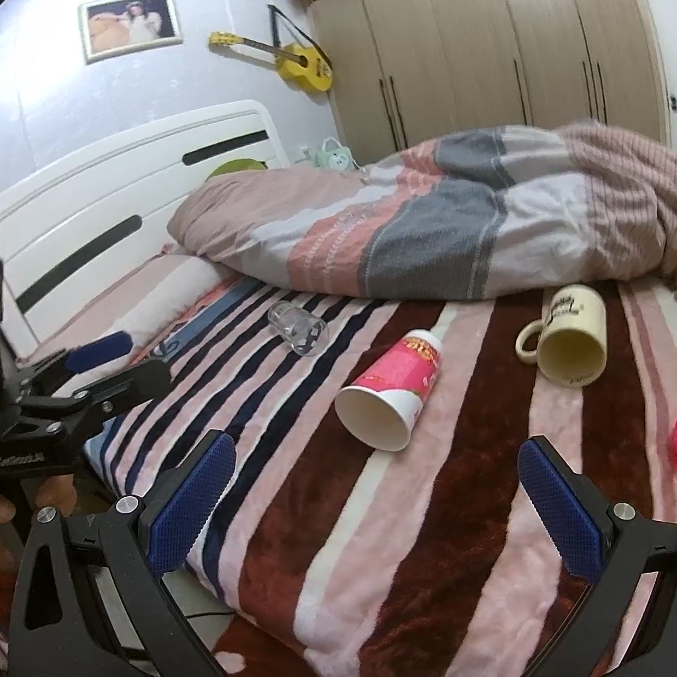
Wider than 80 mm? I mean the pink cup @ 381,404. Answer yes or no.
no
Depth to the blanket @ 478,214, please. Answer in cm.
roughly 48.8 cm
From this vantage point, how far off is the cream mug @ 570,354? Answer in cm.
roughly 32.8 cm
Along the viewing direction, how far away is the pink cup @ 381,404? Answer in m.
roughly 0.298 m
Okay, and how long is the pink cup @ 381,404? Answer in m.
roughly 0.120 m
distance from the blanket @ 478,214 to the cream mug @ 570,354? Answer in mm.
roughly 272 mm
